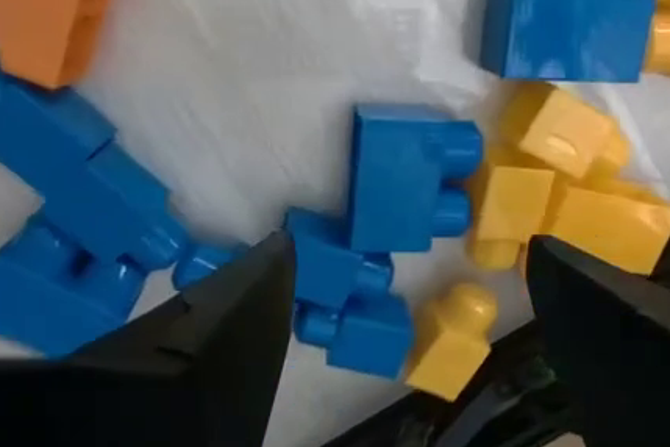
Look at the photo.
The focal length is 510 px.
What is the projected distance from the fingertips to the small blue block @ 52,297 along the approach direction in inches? 4.0
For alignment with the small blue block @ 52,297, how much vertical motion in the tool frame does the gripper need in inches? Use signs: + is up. -3.2
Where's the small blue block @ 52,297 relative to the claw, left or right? left
